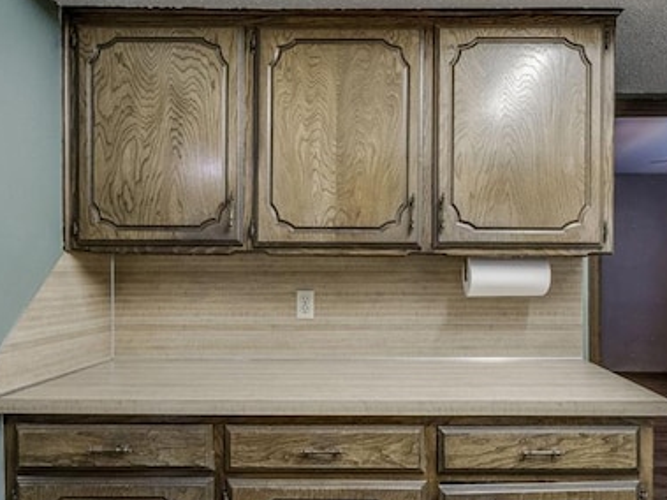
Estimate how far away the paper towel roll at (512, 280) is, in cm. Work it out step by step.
Edges: (463, 278), (551, 278)
True size ~ 28.6 cm
Apparent size = 551 - 463 = 88 px
Focal length ~ 650 px
Distance from the camera = focal length * true size / apparent size = 650 * 28.6 / 88 = 211.2 cm
